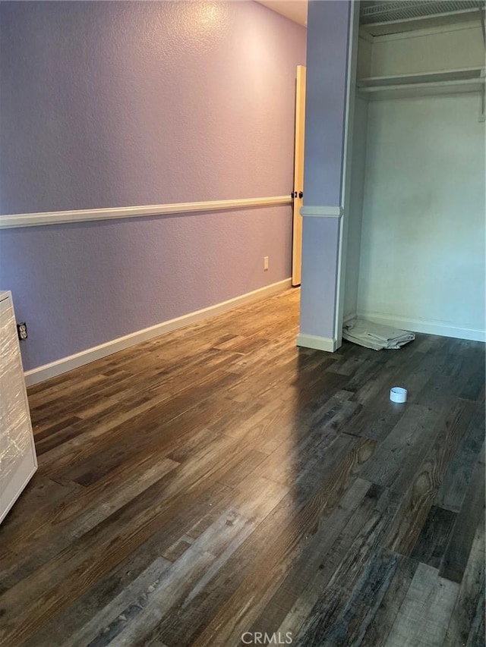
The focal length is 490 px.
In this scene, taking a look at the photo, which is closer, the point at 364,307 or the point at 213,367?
the point at 213,367

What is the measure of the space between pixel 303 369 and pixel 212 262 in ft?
4.86

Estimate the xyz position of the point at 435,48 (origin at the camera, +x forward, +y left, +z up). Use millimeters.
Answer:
(3256, -1269, 1818)

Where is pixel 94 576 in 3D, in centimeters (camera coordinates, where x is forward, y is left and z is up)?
(148, 44, -76)

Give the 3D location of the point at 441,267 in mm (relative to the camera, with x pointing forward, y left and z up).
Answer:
(3598, -1447, 409)

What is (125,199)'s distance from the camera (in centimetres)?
325

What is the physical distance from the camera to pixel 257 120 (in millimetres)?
4355

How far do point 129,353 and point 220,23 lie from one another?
2.59 m

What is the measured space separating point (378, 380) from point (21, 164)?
230cm

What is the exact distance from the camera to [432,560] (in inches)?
60.6

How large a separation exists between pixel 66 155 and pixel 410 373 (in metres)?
2.39

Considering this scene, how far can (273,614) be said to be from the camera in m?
1.35

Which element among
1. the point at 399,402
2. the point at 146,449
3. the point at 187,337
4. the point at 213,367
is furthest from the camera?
the point at 187,337

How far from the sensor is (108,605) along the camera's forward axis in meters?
1.38

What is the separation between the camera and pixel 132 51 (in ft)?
10.2

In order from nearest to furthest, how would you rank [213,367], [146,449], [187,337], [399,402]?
[146,449]
[399,402]
[213,367]
[187,337]

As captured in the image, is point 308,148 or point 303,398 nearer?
point 303,398

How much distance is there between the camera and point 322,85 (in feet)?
9.93

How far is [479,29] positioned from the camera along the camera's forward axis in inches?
122

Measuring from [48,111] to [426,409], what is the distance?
2559 millimetres

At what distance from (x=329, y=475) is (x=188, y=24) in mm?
3183

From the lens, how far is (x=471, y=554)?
1.56 metres
